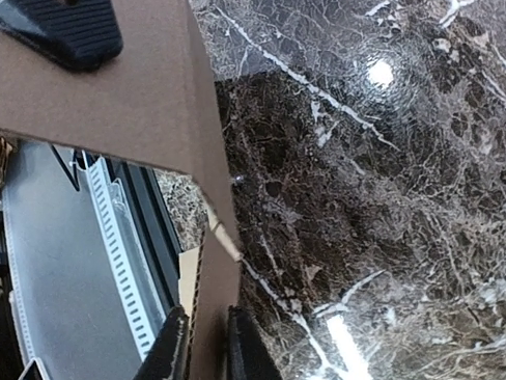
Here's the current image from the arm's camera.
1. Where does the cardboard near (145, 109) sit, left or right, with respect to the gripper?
left
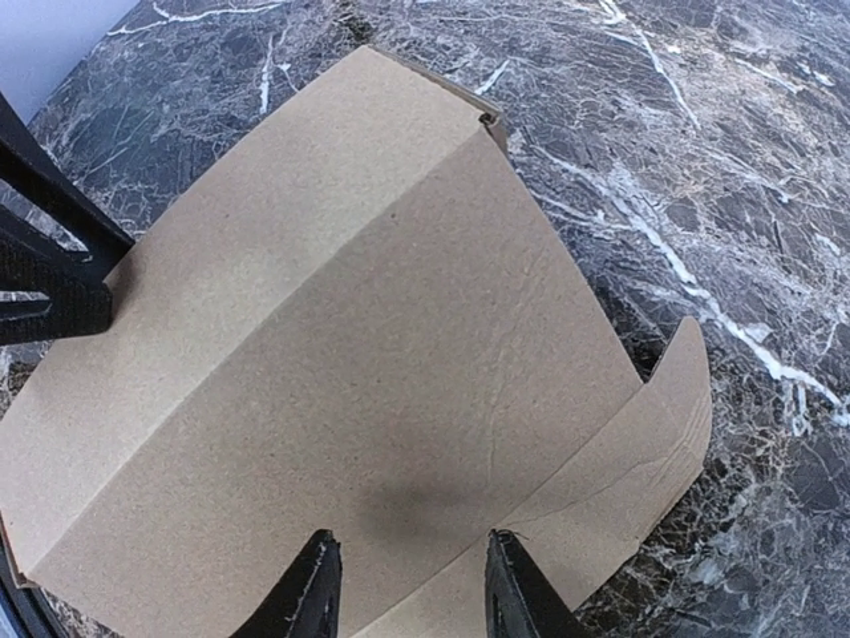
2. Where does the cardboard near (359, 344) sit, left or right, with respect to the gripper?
left
